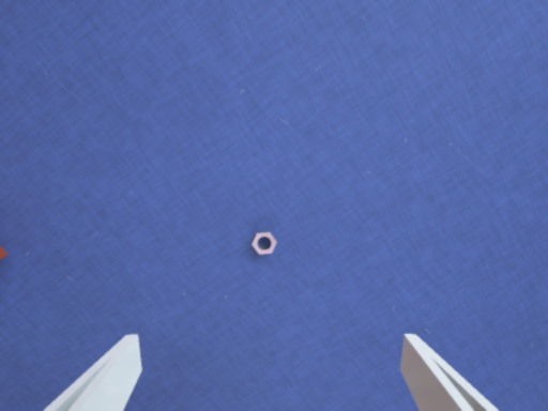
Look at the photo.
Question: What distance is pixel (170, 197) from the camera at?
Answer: It's roughly 0.19 meters from the lens.

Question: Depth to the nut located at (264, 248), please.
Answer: Maybe 0.19 meters.

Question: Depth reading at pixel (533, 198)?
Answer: The camera is 0.19 meters from pixel (533, 198).

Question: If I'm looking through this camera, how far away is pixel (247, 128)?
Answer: The camera is 0.18 meters from pixel (247, 128).

